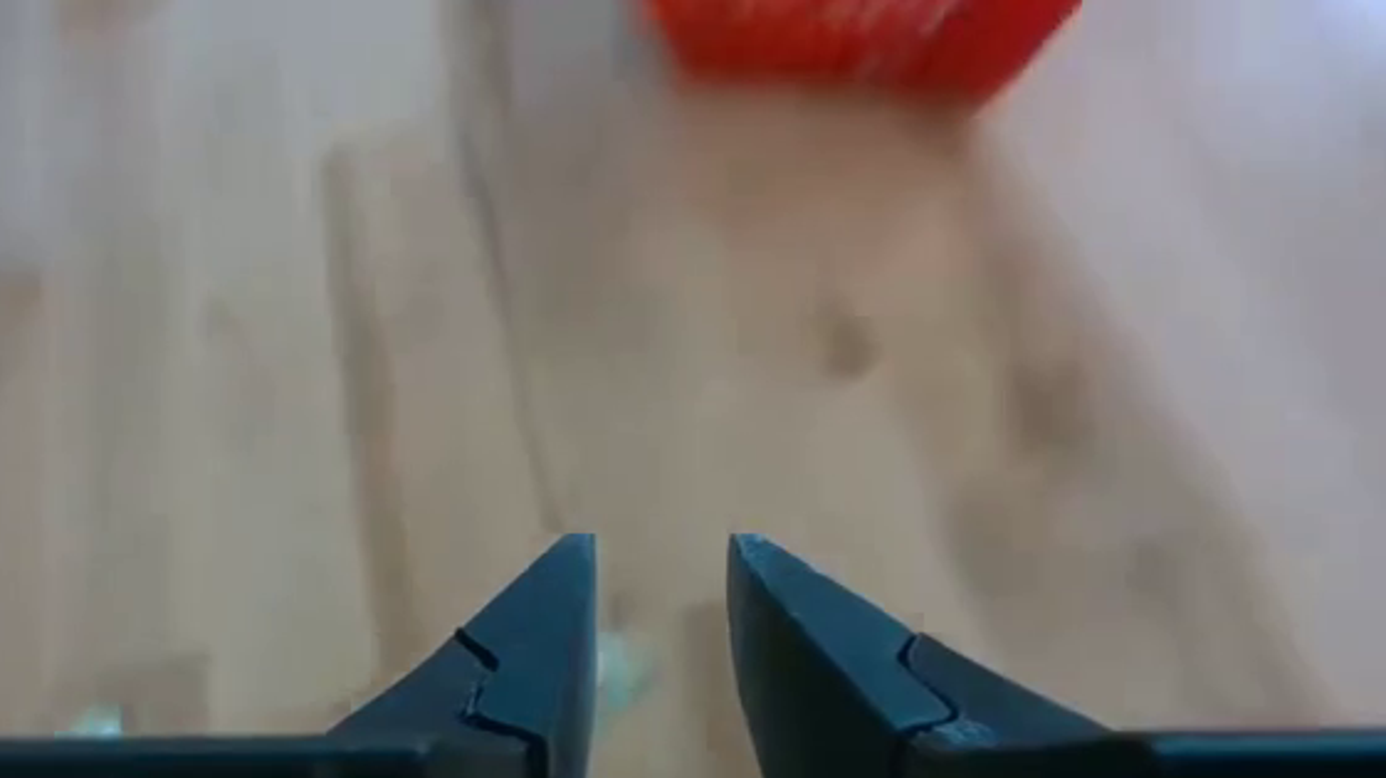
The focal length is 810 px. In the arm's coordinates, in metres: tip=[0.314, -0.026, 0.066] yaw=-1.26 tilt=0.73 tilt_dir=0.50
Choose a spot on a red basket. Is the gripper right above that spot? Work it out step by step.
Red basket: pixel (930, 48)
Going straight down, the gripper lands at: (710, 641)
Error right in the picture ≈ 0.060 m
Error up in the picture ≈ 0.137 m
Picture right, in the arm's axes = (cos(yaw), sin(yaw)) = (cos(-1.26), sin(-1.26)) = (0.306, -0.952)
Picture up, in the arm's axes = (-sin(yaw), cos(yaw)) = (0.952, 0.306)
Move = error right * picture right + error up * picture up = 0.060 * (0.306, -0.952) + 0.137 * (0.952, 0.306) = (0.149, -0.015) m
Goal = tip + move = (0.314, -0.026) + (0.149, -0.015) = (0.463, -0.041) m
Length of the move = sqrt(0.149^2 + (-0.015)^2) = 0.150 m
Lined up (within 0.02 m)? 0.150 >= 0.02, so no
